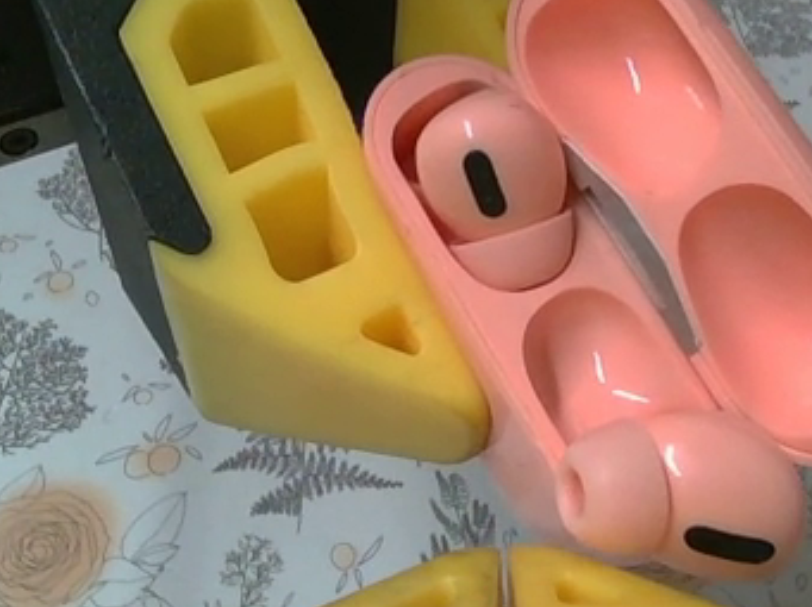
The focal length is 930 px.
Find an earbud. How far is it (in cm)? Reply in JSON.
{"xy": [491, 165], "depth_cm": 9.2}
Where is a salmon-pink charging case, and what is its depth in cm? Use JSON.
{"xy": [722, 339], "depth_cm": 9.3}
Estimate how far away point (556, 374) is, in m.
0.095
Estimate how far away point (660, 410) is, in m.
0.091
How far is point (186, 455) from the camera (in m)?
0.305
